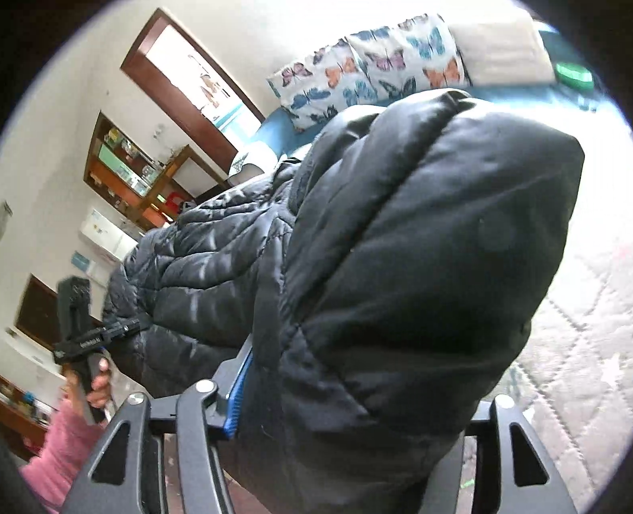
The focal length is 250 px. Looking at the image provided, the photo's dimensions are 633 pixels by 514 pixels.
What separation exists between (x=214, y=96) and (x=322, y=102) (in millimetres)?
2591

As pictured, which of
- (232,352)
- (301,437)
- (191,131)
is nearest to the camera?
(301,437)

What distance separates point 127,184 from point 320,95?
10.182ft

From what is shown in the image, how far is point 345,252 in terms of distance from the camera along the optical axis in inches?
2.97

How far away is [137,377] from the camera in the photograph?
23.2 centimetres

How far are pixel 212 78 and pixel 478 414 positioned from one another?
13.807ft

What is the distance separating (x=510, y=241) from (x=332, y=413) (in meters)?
0.070

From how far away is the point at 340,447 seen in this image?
0.206 feet

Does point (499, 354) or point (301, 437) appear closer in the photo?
point (499, 354)

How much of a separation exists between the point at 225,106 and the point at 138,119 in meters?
1.278

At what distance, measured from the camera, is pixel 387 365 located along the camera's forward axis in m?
0.061

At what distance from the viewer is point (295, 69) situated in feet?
4.035

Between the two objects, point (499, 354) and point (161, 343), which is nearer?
point (499, 354)

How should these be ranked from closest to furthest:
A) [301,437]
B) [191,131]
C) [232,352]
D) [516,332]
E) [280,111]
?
1. [516,332]
2. [301,437]
3. [232,352]
4. [280,111]
5. [191,131]

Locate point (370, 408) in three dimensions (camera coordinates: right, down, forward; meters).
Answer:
(0.016, 0.044, 0.061)

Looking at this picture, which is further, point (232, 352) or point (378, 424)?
point (232, 352)

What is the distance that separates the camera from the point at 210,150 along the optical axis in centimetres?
226.7

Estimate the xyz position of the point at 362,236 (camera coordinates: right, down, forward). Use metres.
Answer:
(0.013, -0.006, 0.072)

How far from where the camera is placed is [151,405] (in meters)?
0.060

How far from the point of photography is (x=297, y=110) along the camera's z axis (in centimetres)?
142.4

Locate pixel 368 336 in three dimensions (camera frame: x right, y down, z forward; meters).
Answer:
(0.014, 0.022, 0.065)

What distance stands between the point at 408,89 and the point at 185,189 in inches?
106.29

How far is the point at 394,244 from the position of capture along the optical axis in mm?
62
